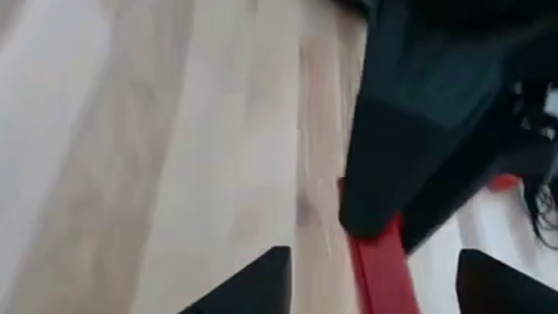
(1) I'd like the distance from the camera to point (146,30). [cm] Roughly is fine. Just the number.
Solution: 32
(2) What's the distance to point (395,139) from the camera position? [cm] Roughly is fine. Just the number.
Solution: 13
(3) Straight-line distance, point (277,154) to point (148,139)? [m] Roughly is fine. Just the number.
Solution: 0.09
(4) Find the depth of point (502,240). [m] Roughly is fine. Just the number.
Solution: 0.45
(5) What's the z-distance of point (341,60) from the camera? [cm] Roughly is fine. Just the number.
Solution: 45
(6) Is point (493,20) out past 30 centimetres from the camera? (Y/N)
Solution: N
